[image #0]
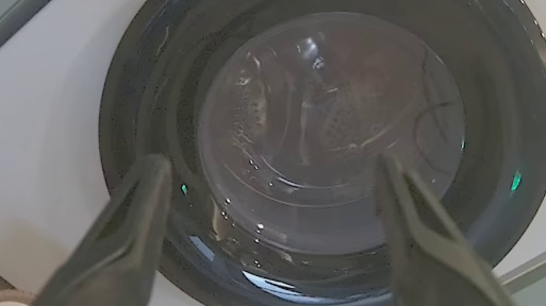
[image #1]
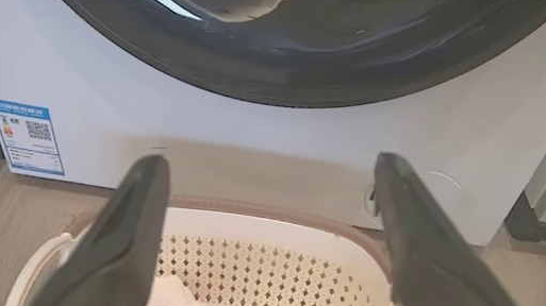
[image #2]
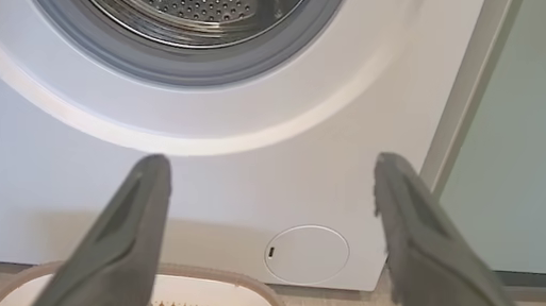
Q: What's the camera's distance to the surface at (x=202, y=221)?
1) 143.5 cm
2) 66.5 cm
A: 2)
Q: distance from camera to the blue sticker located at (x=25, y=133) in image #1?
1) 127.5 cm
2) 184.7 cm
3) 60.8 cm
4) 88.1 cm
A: 3)
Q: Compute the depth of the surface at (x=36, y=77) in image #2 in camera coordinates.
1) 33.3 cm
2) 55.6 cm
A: 2)
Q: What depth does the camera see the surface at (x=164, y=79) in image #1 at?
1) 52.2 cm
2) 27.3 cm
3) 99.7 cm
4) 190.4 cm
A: 1)
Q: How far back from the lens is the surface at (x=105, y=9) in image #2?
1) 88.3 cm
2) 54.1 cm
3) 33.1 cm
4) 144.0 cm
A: 2)
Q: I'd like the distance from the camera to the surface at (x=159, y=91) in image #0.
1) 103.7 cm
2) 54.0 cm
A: 2)
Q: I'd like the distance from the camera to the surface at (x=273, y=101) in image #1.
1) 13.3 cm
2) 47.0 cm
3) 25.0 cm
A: 2)
